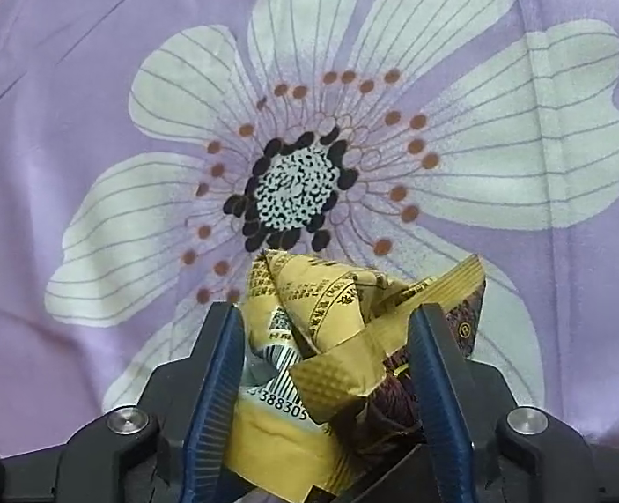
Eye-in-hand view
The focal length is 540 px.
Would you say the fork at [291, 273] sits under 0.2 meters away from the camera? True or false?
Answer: I can't spot any fork.
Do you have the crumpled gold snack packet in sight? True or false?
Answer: True.
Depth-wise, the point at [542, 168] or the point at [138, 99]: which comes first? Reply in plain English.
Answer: Going with the point at [542, 168].
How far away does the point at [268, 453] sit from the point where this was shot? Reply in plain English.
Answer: The camera is 0.107 meters from the point at [268, 453].
